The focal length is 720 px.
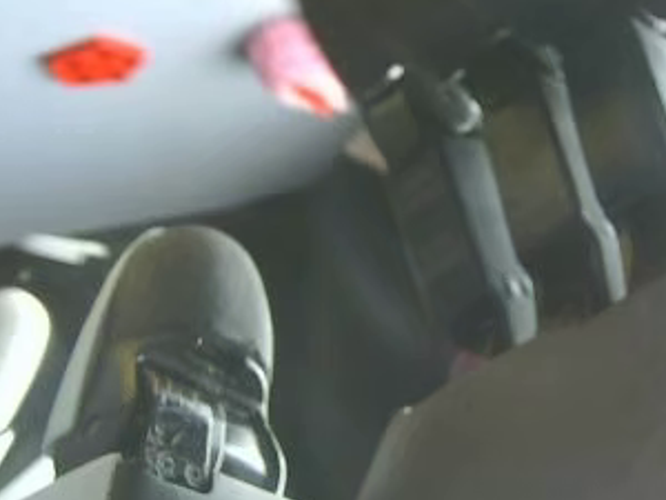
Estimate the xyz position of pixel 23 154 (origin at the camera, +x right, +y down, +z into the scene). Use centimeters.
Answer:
(-20.8, -6.9, 56.2)

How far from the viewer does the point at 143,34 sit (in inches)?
17.27

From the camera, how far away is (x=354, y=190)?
794 millimetres

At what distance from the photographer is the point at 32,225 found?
2.375ft

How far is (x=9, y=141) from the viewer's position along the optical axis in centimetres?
53.4

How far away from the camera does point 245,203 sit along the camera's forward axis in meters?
0.847

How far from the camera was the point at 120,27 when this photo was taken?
42.8 centimetres

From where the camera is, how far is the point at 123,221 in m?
0.787

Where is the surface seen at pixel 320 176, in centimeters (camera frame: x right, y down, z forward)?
(-1.3, -8.2, 83.1)

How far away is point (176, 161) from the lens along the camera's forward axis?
65.8 cm

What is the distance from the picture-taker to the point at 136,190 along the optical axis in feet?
2.319
